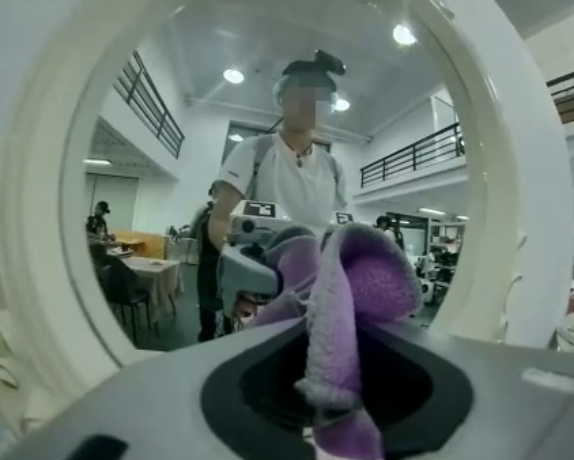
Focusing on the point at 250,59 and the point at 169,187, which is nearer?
the point at 250,59

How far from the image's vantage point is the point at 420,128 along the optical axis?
4285 mm

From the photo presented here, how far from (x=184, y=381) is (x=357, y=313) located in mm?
79

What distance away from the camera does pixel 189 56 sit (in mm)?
3786

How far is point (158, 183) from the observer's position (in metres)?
5.381

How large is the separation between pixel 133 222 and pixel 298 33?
615.6 centimetres

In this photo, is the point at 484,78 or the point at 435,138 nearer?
the point at 484,78

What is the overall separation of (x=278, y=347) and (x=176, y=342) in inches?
92.43

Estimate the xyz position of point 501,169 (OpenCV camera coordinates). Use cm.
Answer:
(28.1, -8.0, 17.6)

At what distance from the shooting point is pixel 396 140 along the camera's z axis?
17.009 feet

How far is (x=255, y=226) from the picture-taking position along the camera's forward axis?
261 mm

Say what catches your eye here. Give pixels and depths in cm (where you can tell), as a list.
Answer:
- cloth [348,296]: 9.0 cm
- glass [197,119]

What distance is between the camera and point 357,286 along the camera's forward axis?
0.099 metres

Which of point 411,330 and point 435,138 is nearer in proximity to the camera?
point 411,330

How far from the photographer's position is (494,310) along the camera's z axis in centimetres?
16.9

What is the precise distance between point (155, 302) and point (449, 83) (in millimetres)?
2541

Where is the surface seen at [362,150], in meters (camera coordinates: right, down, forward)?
(2.632, -2.857, 6.640)

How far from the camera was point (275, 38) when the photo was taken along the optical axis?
3317 millimetres
